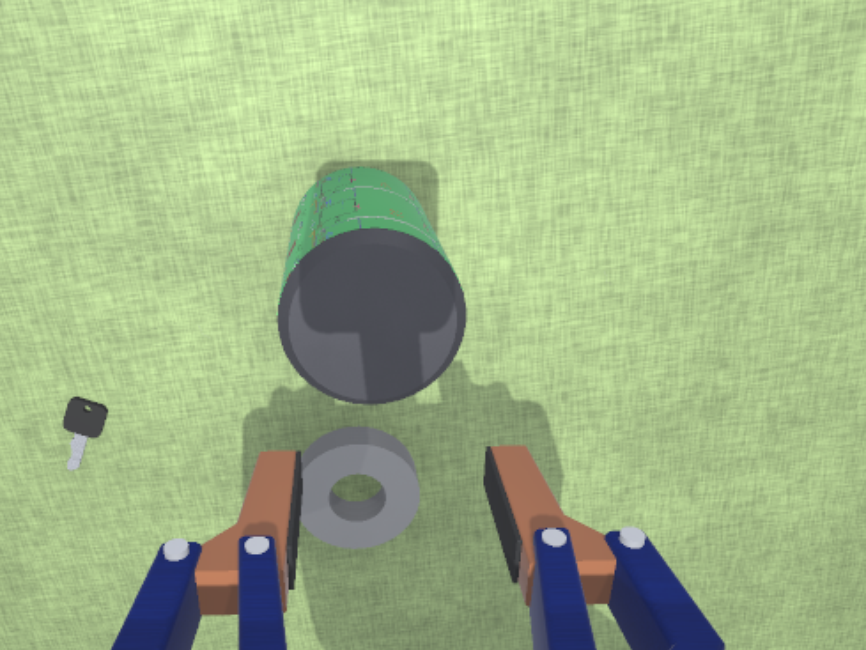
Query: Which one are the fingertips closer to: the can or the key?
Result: the can
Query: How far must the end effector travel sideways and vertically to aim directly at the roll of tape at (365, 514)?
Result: 0.002 m left, 0.162 m down
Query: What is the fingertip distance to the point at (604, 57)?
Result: about 0.250 m
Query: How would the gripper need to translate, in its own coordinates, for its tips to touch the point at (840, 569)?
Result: 0.306 m right, 0.228 m down, 0.209 m forward
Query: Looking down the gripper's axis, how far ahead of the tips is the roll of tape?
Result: about 0.190 m
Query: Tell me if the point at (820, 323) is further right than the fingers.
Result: yes
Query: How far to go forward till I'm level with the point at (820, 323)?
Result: about 0.211 m
